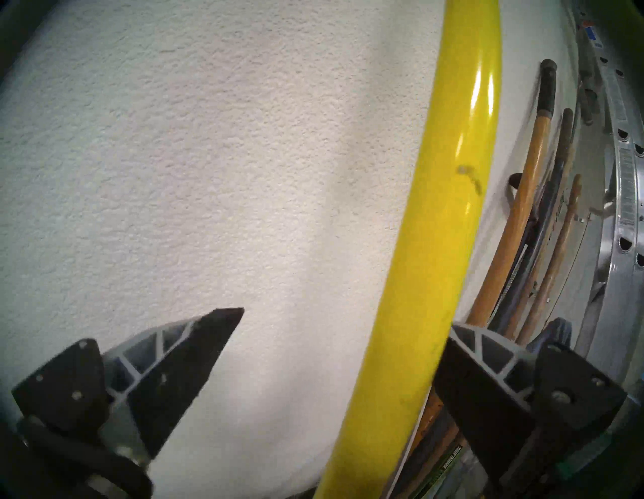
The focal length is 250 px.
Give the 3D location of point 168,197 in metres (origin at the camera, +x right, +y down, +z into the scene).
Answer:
(-0.097, -0.032, 0.147)

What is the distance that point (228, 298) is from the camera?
0.196m

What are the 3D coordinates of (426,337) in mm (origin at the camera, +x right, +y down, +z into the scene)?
(31, 26, 69)

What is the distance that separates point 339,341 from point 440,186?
10.87 inches

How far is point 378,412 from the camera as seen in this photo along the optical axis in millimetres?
71

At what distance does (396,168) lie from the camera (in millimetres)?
255

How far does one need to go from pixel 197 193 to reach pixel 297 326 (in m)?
0.165

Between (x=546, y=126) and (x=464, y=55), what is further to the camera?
(x=546, y=126)

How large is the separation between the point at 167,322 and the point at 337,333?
19.3cm

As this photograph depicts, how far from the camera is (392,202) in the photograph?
0.885 feet

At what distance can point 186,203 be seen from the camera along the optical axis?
0.154 metres

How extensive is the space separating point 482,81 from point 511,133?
486 mm

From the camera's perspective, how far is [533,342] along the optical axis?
0.888 meters

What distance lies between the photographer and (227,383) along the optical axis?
227mm

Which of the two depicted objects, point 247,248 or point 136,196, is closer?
point 136,196

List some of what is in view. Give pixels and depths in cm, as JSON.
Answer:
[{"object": "pole", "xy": [449, 209], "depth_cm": 6.8}]

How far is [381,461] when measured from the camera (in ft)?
0.233

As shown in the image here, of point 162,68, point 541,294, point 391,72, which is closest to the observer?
point 162,68
